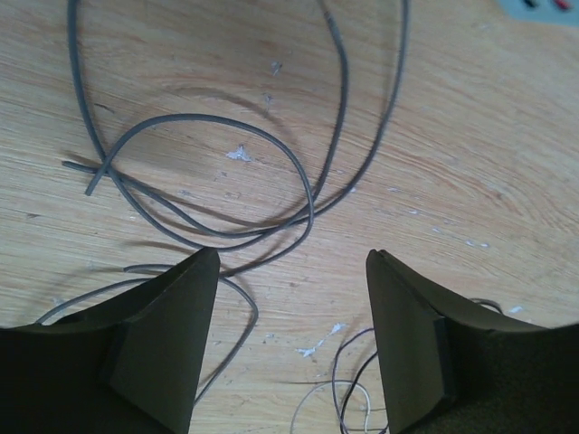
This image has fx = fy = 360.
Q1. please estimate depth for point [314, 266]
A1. The depth is 0.221 m.

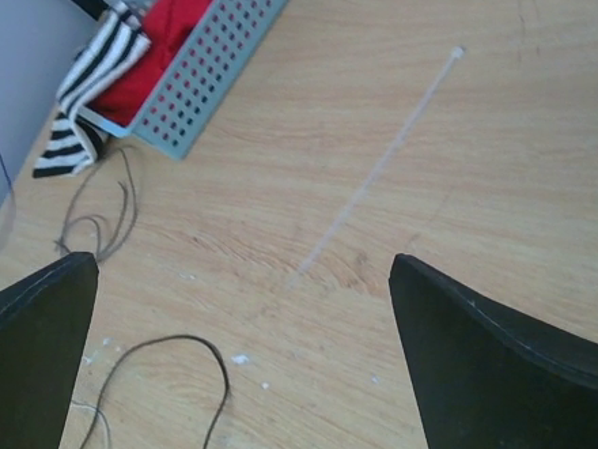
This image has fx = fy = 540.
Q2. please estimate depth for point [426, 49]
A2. The depth is 0.471 m.

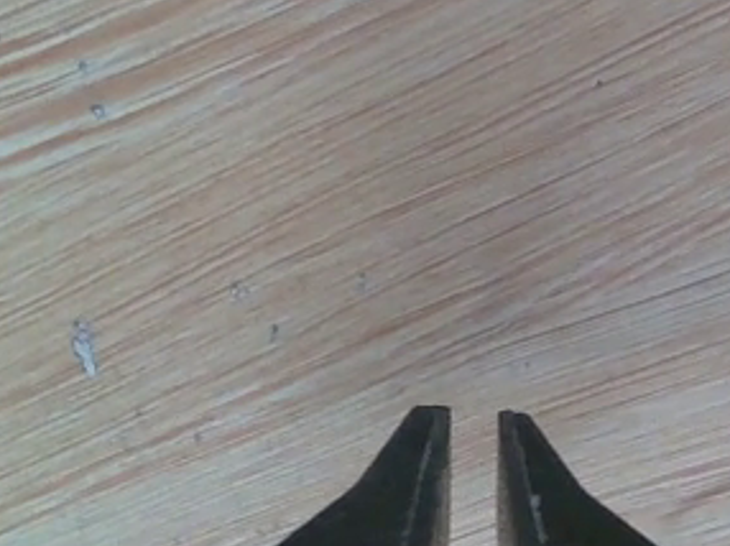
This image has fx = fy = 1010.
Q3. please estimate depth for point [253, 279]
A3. The depth is 0.170 m.

